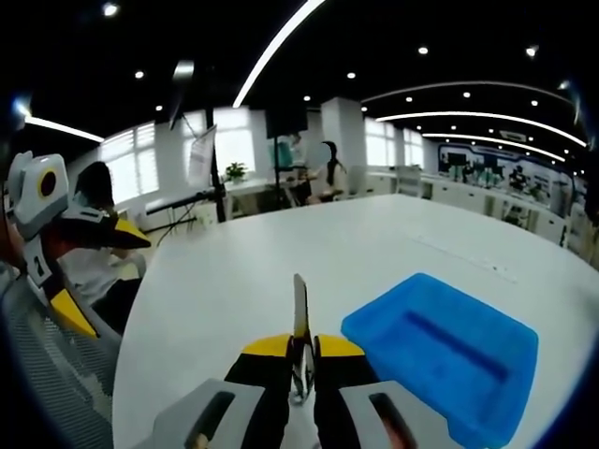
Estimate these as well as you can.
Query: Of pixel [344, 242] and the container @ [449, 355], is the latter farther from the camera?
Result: No
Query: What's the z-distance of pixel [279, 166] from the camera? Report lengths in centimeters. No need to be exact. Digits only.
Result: 180
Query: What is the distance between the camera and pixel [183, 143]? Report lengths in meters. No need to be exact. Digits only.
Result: 3.56
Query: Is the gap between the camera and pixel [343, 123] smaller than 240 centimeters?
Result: No
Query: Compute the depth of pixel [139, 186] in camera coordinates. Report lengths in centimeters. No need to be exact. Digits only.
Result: 334
